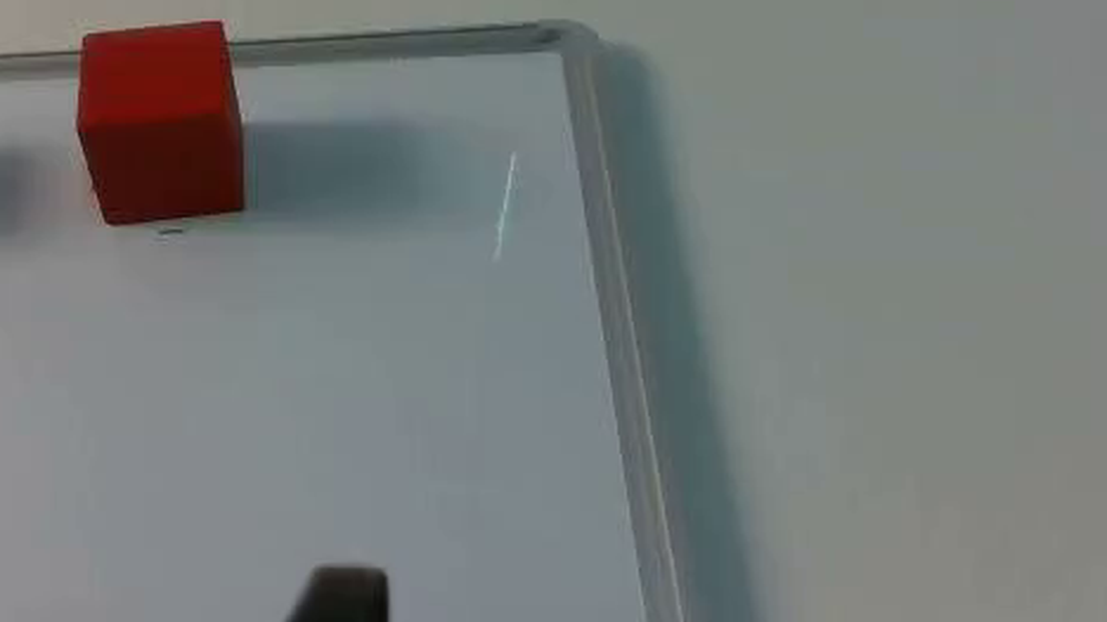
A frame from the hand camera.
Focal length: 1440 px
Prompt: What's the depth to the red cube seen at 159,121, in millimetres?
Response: That's 482 millimetres.

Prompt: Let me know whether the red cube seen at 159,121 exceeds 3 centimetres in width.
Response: yes

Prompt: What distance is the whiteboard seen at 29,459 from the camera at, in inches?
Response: Somewhere near 17.8 inches.

